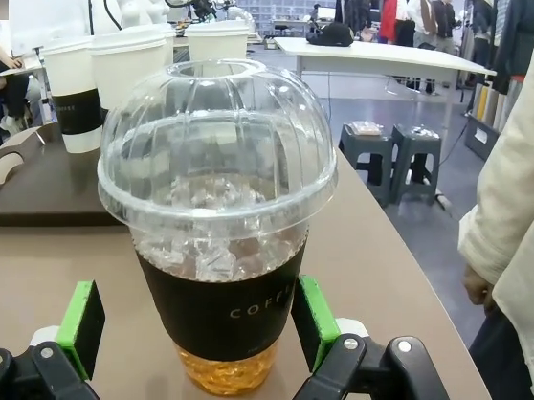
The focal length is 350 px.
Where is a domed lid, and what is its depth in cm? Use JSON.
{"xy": [217, 146], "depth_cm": 10.4}
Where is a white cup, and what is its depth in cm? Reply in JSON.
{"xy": [66, 55], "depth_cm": 41.5}
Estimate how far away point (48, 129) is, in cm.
54.3
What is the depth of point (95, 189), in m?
0.395
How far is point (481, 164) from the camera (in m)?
2.349
